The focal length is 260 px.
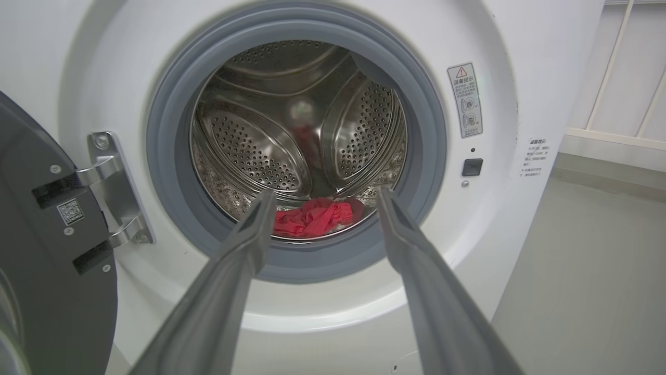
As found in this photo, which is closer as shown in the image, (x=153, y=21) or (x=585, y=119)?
(x=153, y=21)

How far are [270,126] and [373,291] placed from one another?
17.99 inches

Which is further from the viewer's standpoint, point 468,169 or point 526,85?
point 468,169

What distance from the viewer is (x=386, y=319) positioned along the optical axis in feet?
1.310

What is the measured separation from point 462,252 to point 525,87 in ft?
0.722

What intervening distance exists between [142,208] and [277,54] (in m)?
0.436

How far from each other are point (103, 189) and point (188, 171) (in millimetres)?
90

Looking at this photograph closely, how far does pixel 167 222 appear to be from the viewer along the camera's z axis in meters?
0.315

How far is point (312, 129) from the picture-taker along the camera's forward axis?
67.0 centimetres

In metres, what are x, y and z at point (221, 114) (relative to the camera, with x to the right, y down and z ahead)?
(-0.278, -0.171, 0.651)

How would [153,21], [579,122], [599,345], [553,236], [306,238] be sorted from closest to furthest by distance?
[153,21], [306,238], [599,345], [553,236], [579,122]

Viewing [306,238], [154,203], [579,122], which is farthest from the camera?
[579,122]

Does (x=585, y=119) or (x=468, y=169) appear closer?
(x=468, y=169)

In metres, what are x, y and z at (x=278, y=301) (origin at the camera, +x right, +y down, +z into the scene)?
(-0.080, 0.183, 0.390)

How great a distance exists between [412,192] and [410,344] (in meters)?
0.290

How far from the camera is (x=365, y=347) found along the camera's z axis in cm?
42.9

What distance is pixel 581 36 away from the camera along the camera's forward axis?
0.787 feet

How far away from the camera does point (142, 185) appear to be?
0.954 ft

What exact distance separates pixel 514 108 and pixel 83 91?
1.440ft

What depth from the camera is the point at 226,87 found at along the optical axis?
0.609 metres

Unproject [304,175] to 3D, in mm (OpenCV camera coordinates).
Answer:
(-74, -15, 727)

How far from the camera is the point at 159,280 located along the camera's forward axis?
343mm

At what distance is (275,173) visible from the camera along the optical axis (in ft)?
2.384
